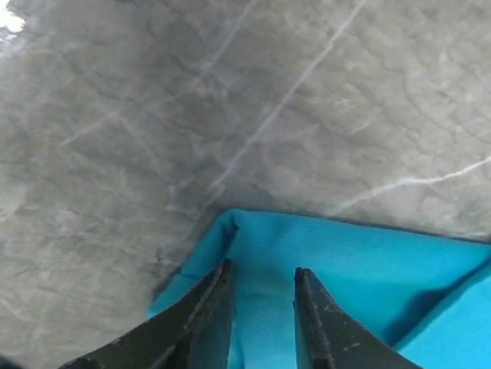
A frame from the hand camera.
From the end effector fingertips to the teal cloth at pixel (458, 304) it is nine centimetres.
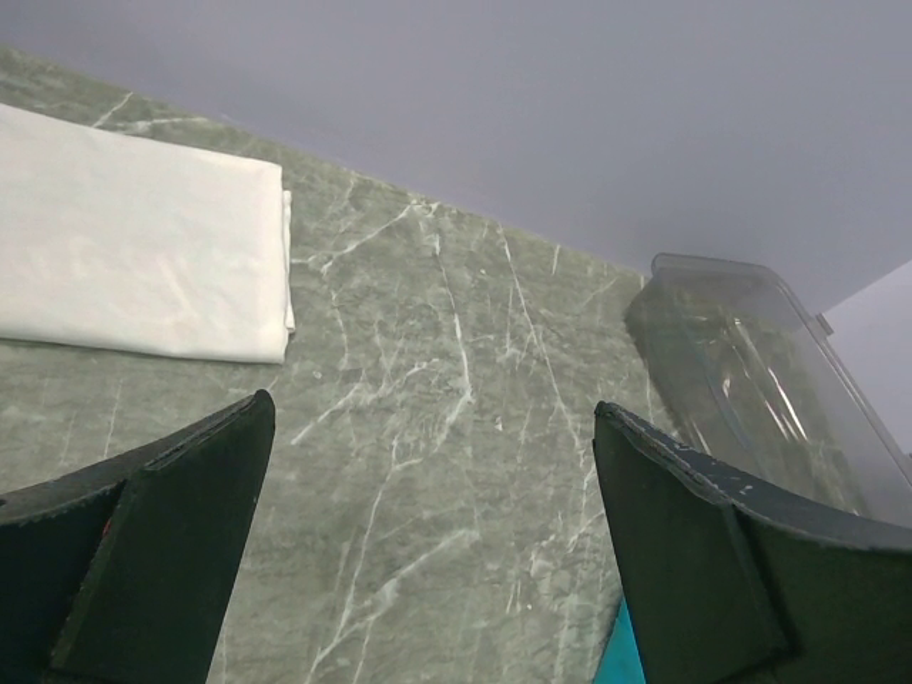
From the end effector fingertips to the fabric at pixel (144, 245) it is thirty-eight centimetres.
